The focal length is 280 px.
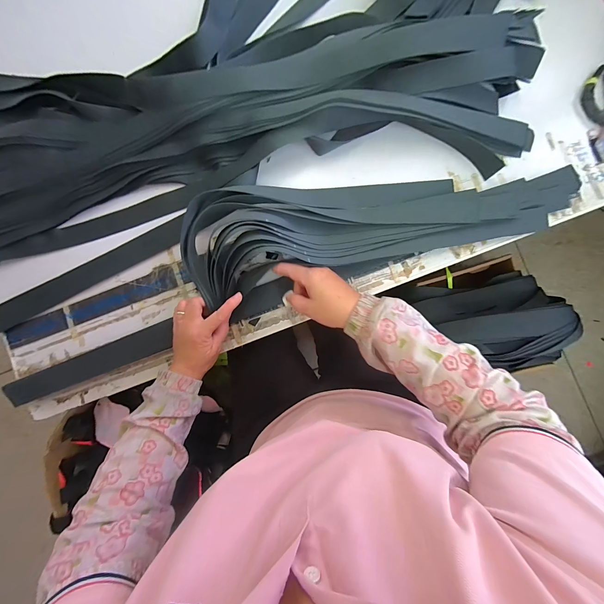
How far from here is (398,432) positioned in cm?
39.8

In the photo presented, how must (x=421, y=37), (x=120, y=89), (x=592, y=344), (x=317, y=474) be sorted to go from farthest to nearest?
(x=592, y=344) → (x=120, y=89) → (x=421, y=37) → (x=317, y=474)

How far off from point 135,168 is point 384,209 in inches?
16.62

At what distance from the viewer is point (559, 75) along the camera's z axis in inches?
18.14

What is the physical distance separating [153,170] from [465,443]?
591mm

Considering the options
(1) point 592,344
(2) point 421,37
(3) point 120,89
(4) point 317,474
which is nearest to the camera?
(4) point 317,474

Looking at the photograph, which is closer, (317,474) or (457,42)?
(317,474)

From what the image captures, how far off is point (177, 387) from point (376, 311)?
0.295 meters

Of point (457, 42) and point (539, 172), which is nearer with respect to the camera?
point (457, 42)

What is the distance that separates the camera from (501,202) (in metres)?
0.451

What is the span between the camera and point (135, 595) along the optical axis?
0.733 feet

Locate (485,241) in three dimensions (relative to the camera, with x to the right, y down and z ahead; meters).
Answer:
(0.302, -0.100, 0.462)

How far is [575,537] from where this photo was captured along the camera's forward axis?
167 mm

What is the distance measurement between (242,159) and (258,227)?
146 mm

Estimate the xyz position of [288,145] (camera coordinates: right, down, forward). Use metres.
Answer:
(-0.022, -0.267, 0.479)

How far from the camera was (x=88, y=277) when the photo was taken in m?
0.489

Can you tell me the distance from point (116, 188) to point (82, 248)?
0.394 ft

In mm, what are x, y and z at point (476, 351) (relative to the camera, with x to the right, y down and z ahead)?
(201, 57, 323)

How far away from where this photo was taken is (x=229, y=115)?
442 millimetres

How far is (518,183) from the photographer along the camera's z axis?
45.3cm

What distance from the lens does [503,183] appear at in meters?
0.461

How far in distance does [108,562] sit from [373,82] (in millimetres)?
695

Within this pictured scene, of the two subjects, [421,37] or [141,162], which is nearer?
[421,37]
